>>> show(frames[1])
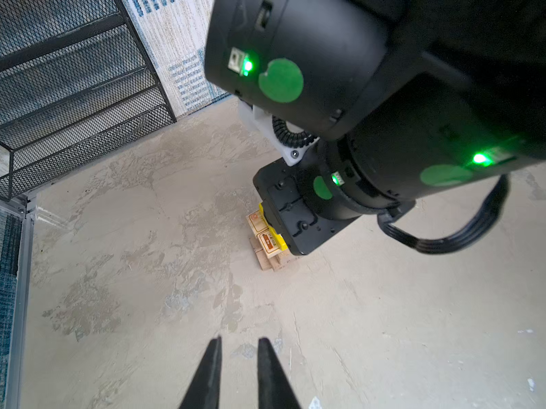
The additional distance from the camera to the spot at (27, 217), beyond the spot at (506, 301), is 10.7 cm.
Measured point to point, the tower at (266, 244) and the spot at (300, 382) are 15.9 cm apart.
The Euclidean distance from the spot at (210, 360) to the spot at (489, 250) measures 41.4 cm.
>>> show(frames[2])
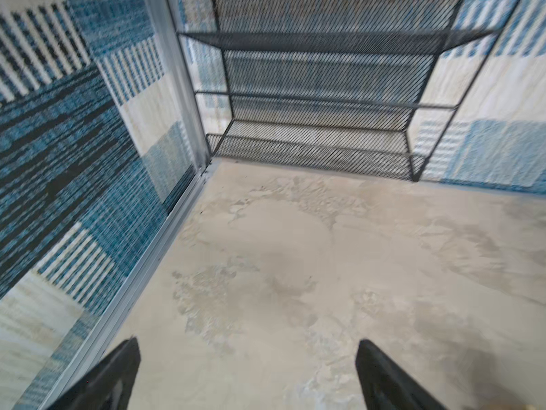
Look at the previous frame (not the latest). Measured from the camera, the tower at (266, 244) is 29.1 cm away.
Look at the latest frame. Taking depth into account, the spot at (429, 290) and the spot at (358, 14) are 37.0 cm apart.
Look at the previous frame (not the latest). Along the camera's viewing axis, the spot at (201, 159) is 45.2 cm out.
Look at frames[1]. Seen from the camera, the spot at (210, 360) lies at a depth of 7.5 cm.
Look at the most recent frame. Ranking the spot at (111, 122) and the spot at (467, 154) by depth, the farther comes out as the spot at (467, 154).
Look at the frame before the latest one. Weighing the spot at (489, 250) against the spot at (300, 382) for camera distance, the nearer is the spot at (300, 382).
